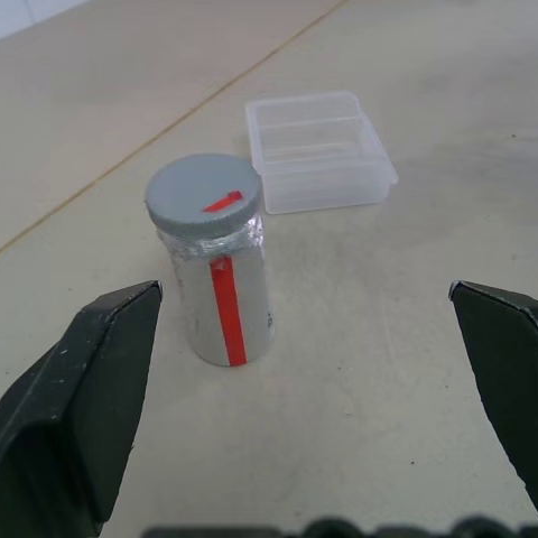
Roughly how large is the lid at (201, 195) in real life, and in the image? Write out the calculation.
Physical size ≈ 5.0 cm
Opposite edges: (146, 195), (260, 195)
Apparent size = 260 - 146 = 114 px
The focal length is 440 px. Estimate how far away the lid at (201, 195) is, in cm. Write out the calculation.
Distance = focal length · physical size / apparent size = 440 · 5.0 / 114 = 19.3 cm
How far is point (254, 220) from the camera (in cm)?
19.3
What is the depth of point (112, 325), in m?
0.072
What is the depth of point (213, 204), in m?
0.183
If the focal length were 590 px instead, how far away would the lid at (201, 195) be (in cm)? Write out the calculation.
Distance = focal length · physical size / apparent size = 590 · 5.0 / 114 = 25.9 cm
